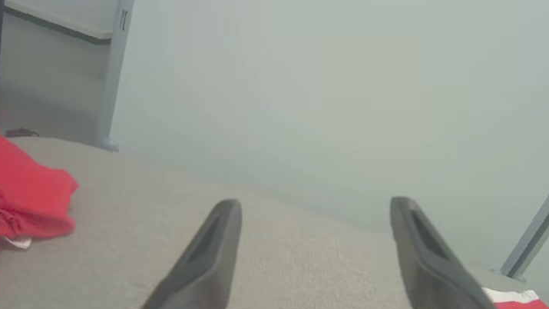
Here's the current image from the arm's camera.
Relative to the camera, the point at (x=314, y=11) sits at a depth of 0.706 metres.
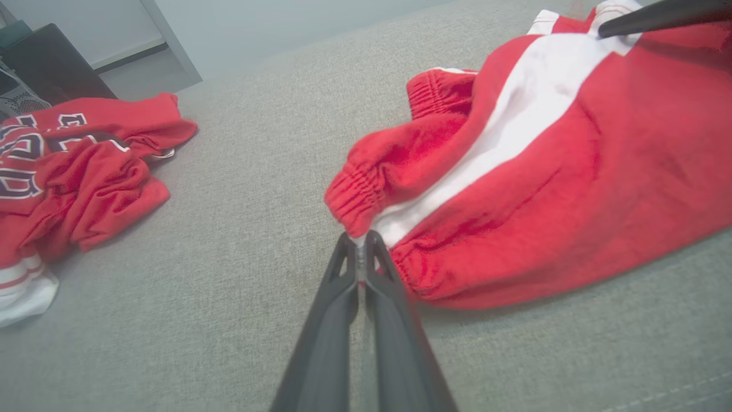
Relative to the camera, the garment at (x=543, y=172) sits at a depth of 0.115 metres.
